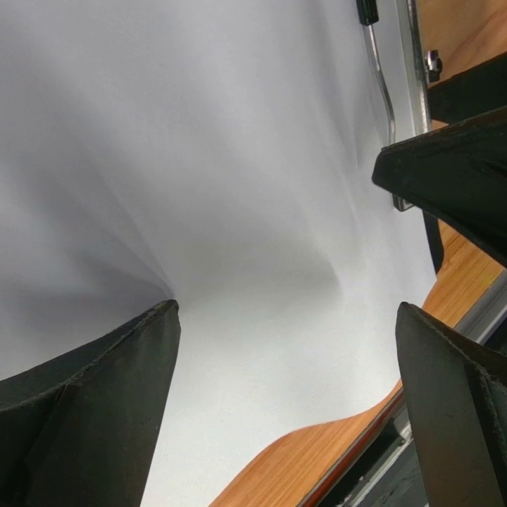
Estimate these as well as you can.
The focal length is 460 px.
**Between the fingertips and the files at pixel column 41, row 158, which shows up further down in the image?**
the fingertips

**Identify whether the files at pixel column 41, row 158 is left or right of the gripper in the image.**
left

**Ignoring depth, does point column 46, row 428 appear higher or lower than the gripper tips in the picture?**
lower

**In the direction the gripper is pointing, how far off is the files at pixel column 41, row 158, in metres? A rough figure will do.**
0.01

